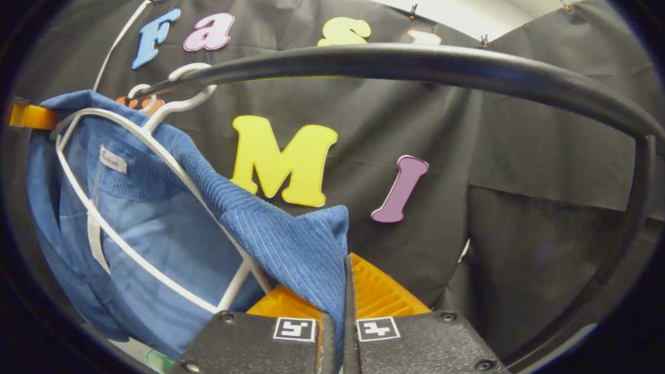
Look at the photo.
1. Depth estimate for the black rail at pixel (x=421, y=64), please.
7.3 centimetres
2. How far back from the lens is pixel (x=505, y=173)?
56.5 centimetres
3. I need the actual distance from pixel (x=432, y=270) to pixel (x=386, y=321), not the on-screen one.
87.3 centimetres
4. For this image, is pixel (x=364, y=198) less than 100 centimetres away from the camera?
yes
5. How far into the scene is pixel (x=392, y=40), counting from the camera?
67.4 centimetres
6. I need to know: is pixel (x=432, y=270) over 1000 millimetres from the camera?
no
